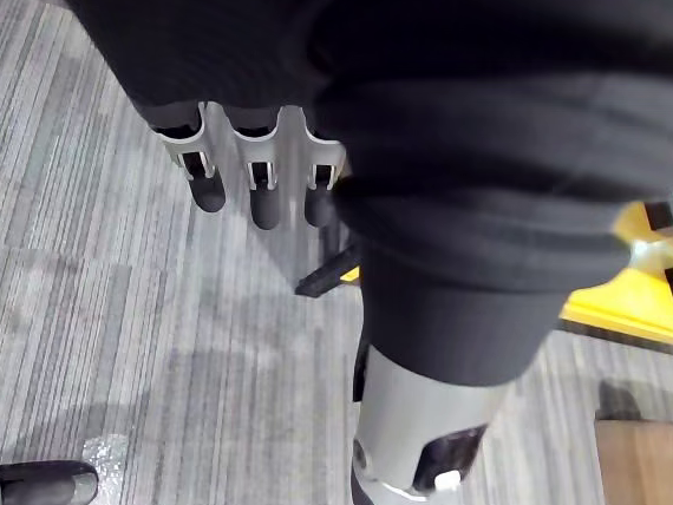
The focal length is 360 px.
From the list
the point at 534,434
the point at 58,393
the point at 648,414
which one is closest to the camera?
the point at 58,393

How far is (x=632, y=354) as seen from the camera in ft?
4.058

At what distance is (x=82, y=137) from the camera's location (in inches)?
24.08

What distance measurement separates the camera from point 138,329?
55.3cm

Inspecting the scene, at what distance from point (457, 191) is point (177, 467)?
629 millimetres

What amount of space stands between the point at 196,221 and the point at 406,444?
64.2 centimetres

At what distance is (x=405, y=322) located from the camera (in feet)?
0.211

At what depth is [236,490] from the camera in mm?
543

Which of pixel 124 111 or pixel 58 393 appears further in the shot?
pixel 124 111

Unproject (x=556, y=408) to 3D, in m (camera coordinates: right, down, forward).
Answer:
(0.598, 0.427, 0.952)

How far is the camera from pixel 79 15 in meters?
0.062

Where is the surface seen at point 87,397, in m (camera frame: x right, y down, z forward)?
(-0.360, 0.210, 0.502)

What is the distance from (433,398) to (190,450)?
594 millimetres

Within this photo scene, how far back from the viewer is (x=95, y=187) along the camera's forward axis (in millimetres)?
594

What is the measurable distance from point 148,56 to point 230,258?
0.612 meters

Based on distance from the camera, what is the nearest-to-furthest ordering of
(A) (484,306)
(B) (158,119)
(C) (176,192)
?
(A) (484,306), (B) (158,119), (C) (176,192)

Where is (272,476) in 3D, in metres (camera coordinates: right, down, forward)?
(-0.108, 0.371, 0.570)

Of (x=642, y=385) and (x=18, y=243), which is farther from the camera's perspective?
(x=642, y=385)

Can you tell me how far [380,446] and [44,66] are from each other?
32.70 inches

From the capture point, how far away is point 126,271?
57.3 centimetres

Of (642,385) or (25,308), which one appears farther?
(642,385)

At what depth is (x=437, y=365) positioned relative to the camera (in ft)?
0.213

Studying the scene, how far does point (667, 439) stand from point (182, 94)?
130.1 cm
